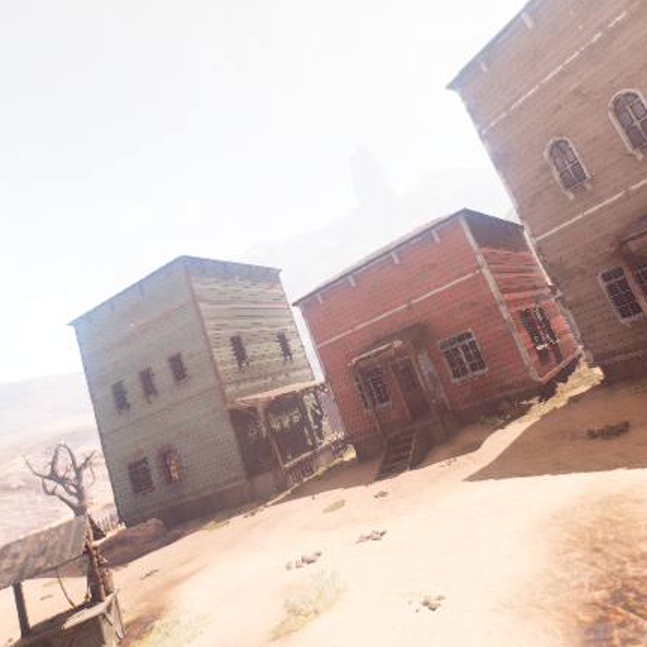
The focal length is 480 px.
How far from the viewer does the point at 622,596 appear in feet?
16.0

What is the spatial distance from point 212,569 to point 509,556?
25.8 ft

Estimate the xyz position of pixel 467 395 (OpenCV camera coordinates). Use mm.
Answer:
(4998, 2411, 16880)

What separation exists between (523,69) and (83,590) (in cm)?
2075

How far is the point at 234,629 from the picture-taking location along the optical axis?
25.4ft

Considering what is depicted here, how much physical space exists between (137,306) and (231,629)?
1832cm

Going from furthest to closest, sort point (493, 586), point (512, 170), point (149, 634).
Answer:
point (512, 170) → point (149, 634) → point (493, 586)

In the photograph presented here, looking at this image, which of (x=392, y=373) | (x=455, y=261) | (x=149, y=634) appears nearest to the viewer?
(x=149, y=634)

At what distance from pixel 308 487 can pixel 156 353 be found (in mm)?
9629

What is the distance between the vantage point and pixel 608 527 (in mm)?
6333

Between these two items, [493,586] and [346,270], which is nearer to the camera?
[493,586]

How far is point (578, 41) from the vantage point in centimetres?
1231

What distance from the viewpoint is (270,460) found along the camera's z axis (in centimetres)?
2138

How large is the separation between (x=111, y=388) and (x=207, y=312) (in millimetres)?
6571

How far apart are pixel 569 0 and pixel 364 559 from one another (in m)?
14.6

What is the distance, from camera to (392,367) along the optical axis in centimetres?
1849

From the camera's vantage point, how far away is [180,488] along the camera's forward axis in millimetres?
22381

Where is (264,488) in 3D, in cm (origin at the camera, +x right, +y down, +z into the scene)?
(-237, 658, 2030)

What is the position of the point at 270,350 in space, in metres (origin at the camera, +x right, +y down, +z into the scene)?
(-2.76, 1.30, 25.59)

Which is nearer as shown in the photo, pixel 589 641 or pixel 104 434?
pixel 589 641

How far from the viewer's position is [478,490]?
10.1 meters

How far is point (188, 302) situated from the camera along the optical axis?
22020 millimetres

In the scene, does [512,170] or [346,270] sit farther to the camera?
[346,270]
